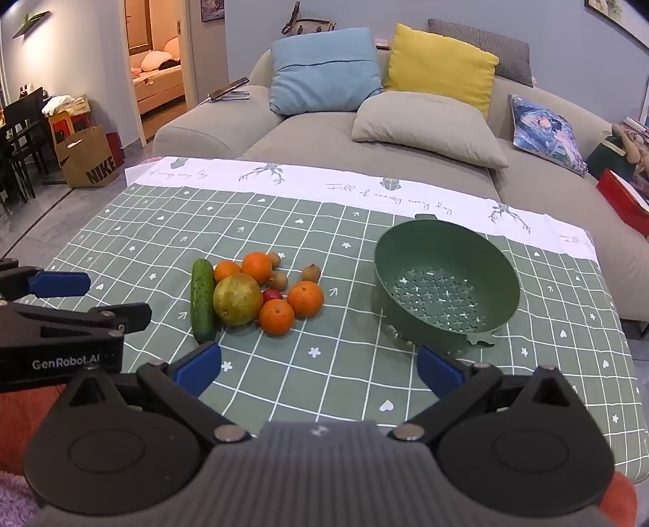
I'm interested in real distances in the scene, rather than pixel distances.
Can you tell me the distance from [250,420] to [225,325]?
135 millimetres

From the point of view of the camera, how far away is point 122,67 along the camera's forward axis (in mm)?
1484

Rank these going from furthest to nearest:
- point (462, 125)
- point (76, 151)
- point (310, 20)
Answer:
point (76, 151), point (310, 20), point (462, 125)

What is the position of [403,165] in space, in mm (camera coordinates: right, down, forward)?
(209, -272, 716)

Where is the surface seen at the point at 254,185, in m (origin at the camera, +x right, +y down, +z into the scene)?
(-0.146, -0.192, 0.639)

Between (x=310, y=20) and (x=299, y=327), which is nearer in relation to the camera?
(x=299, y=327)

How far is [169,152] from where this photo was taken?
31.89 inches

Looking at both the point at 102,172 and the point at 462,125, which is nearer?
the point at 462,125

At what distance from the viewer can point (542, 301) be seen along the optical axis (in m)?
0.407

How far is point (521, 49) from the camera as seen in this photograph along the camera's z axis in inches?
34.07

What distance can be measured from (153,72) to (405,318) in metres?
4.406

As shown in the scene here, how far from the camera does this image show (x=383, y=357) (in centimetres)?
35.0

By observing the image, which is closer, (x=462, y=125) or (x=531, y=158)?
(x=462, y=125)

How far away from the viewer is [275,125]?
3.313 feet

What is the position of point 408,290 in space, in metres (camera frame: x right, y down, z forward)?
(0.127, 0.025, 0.428)

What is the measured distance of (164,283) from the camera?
1.401 feet

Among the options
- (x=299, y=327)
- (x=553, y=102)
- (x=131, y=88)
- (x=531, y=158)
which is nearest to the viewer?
(x=299, y=327)

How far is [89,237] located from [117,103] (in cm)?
189.5

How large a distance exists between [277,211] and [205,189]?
207 mm

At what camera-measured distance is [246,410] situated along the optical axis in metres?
0.300

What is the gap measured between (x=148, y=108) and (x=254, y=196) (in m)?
3.218

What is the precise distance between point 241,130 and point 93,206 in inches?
48.13

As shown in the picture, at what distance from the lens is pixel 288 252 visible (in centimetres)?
48.1
